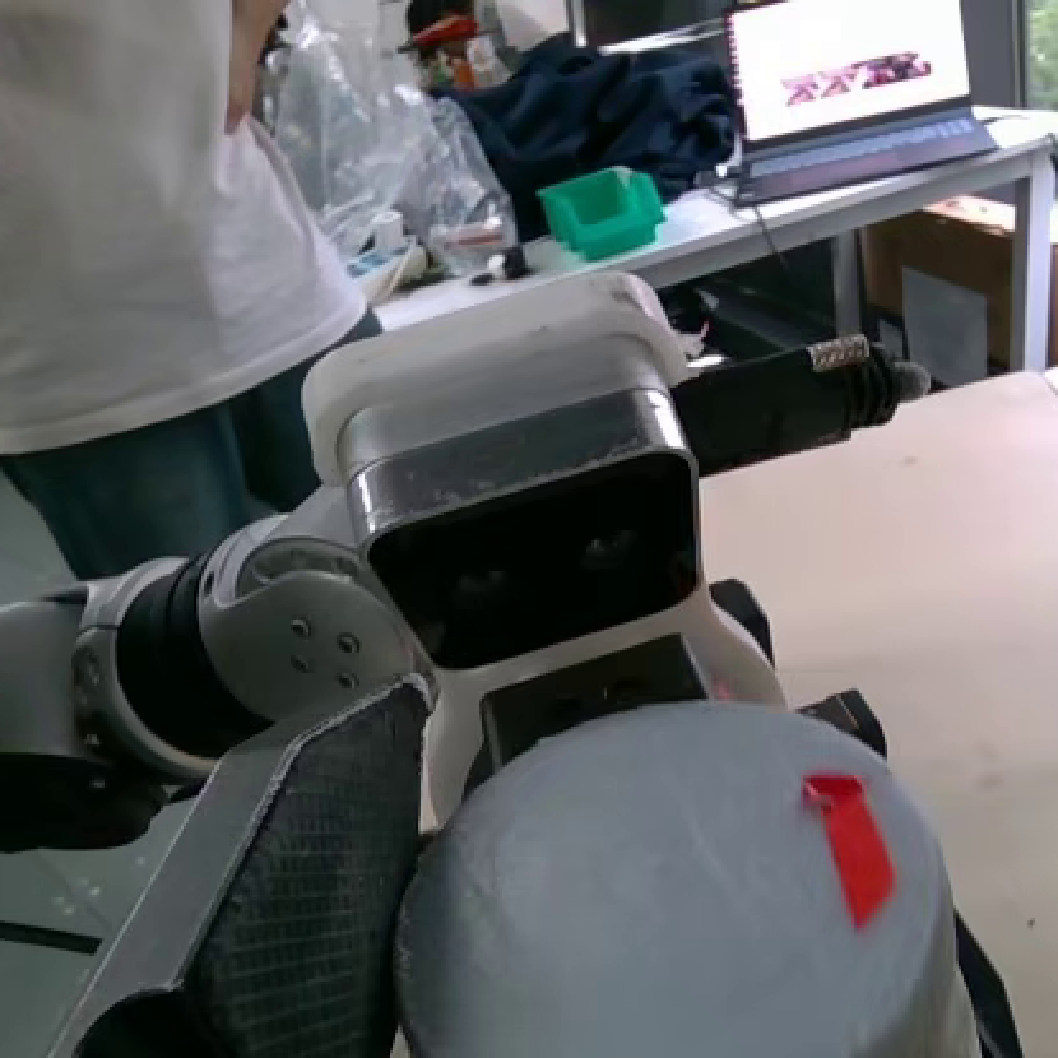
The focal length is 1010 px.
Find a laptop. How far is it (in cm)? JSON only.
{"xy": [850, 87], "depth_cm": 132.7}
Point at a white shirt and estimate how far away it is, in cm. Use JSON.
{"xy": [113, 261], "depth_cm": 91.6}
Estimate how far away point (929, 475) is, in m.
0.536
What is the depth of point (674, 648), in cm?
14.2
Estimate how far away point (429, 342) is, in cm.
12.6
